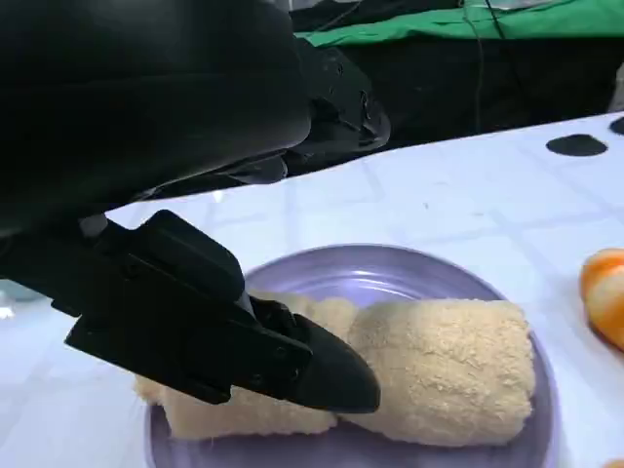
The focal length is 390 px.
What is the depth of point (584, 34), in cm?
63.1
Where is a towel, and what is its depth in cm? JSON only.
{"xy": [439, 371], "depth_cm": 14.9}
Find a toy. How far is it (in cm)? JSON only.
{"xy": [604, 298], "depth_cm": 20.2}
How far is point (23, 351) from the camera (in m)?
0.279
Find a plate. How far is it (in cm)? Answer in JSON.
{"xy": [391, 268], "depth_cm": 27.1}
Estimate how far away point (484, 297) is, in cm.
22.7
